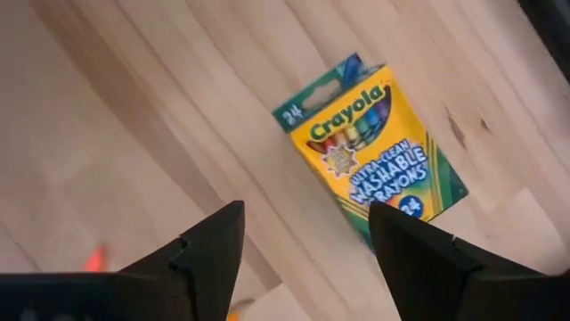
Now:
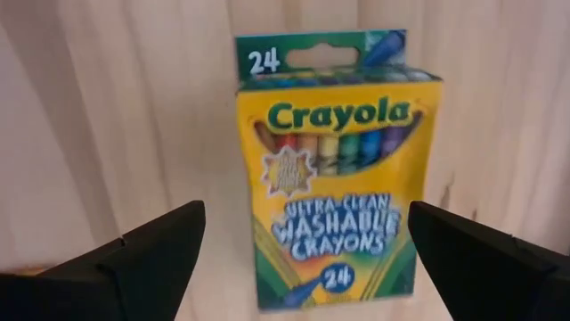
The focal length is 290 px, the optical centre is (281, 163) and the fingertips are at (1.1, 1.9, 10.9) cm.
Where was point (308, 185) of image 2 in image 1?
[355, 160]
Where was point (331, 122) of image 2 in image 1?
[344, 119]
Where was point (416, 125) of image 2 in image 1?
[390, 93]
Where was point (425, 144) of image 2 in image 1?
[402, 99]
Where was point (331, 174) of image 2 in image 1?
[363, 146]
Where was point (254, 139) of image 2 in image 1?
[311, 151]
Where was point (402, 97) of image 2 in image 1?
[371, 85]
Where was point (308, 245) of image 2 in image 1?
[378, 196]
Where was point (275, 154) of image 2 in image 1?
[326, 153]
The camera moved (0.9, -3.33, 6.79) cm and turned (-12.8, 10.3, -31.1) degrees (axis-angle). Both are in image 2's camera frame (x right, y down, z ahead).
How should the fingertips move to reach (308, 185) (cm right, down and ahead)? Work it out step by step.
Match in image 1: (355, 160)
Lens distortion: small
With the camera's turn undone = (355, 160) rotated by (12.8, -10.3, 31.1) degrees = (312, 123)
Parallax in y = 123 − 185 = -62 px
Pixels from centre = 123 − 163 = -40 px
Depth = (focal length × move down − pixels from centre × move ahead) / parallax = (290 × (-3.33) − (-40) × 6.79) / (-62) = (-965.7 − (-271.6)) / (-62) = -694.1 / (-62) = 11.2 cm
Right of the camera = (x − centre x) × depth / focal length = (308 − 281) × 11.2 / 290 = 1.0 cm
Down from the camera = (y − centre y) × depth / focal length = (185 − 163) × 11.2 / 290 = 0.8 cm
Offset = (right, down, depth) − fingertips = (1.0, 0.8, 11.2) − (1.1, 1.9, 10.9) = (-0.1, -1.1, 0.3) cm
Between the fingers? maybe
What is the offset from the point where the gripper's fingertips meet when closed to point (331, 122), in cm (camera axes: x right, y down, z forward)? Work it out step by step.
Match in image 1: (344, 119)
Lens distortion: small
With the camera's turn undone = (344, 119) rotated by (12.8, -10.3, 31.1) degrees = (326, 81)
Parallax in y = 81 − 122 = -41 px
Pixels from centre = 81 − 163 = -82 px
Depth = (focal length × move down − pixels from centre × move ahead) / parallax = (290 × (-3.33) − (-82) × 6.79) / (-41) = (-965.7 − (-556.78)) / (-41) = -408.92 / (-41) = 10.0 cm
Right of the camera = (x − centre x) × depth / focal length = (331 − 281) × 10.0 / 290 = 1.7 cm
Down from the camera = (y − centre y) × depth / focal length = (122 − 163) × 10.0 / 290 = -1.4 cm
Offset = (right, down, depth) − fingertips = (1.7, -1.4, 10.0) − (1.1, 1.9, 10.9) = (0.6, -3.3, -0.9) cm
Between the fingers? no
